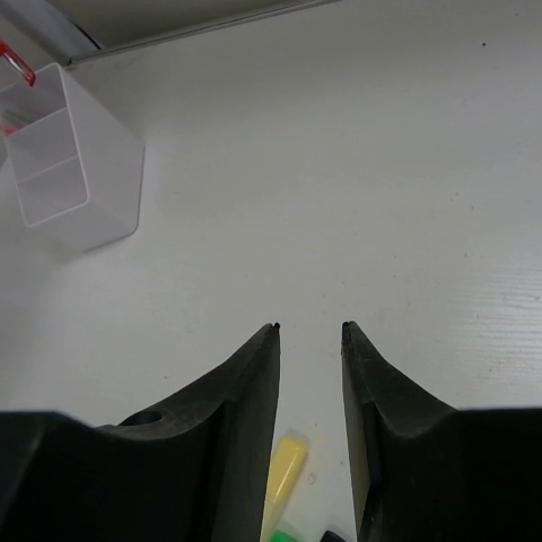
**Give me the side offset to the yellow highlighter, measured from the fingertips. A rough figure will do. Tell me briefly.**
Best guess: 2 cm to the left.

**Project the fingertip-to-yellow highlighter vector onto the approach axis: how long is it? A rough figure will do. Tell me briefly.**
3 cm along the approach axis.

